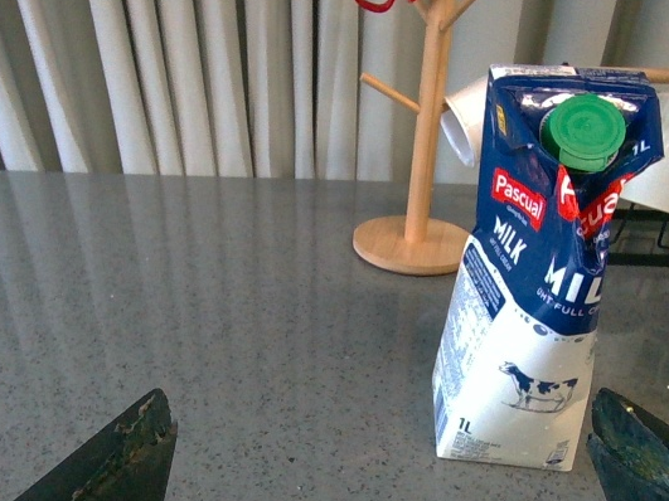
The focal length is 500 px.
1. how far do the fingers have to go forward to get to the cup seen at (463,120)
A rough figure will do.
Around 370 mm to go.
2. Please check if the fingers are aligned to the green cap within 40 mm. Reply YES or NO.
NO.
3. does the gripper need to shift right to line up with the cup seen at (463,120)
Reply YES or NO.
YES.
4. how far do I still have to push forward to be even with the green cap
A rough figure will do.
127 mm ahead.
